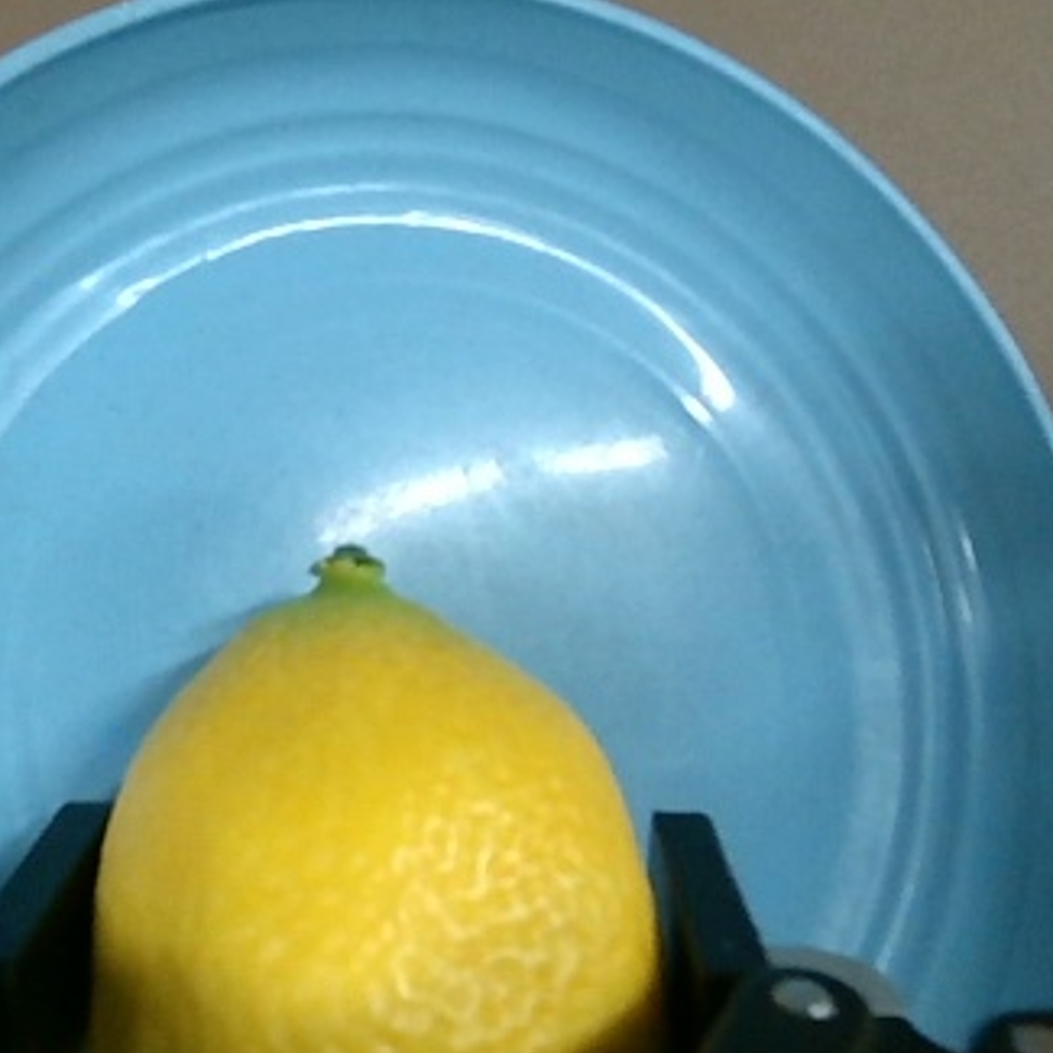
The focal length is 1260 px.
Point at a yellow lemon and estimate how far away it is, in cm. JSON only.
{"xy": [380, 882], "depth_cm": 11.2}
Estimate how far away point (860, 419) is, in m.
0.195
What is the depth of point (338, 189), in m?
0.183
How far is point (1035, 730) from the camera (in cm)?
18.5
